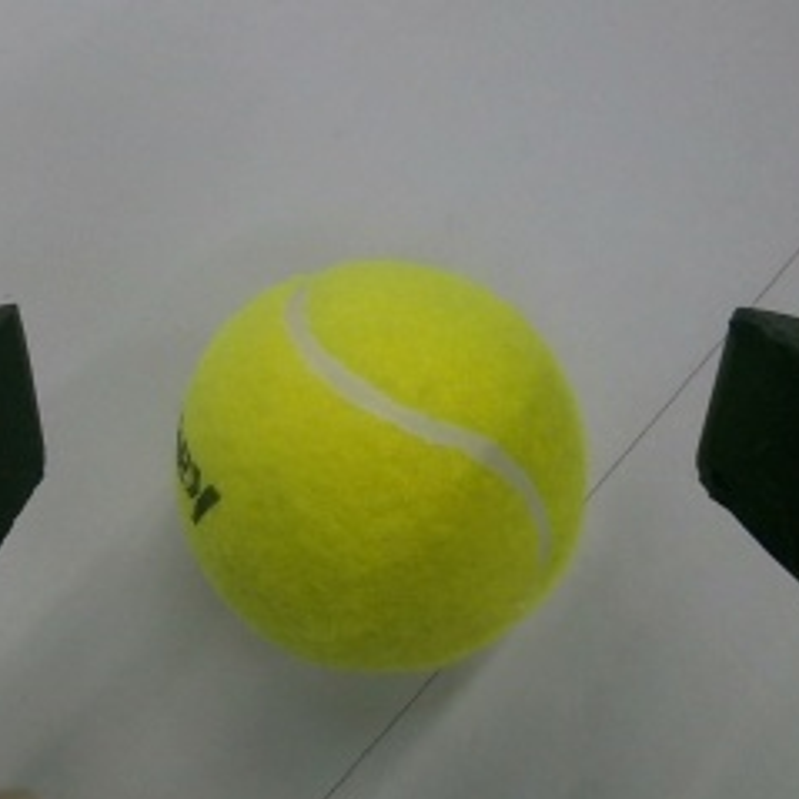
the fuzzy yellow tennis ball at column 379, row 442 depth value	8.7cm
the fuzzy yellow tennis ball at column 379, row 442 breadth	5.7cm
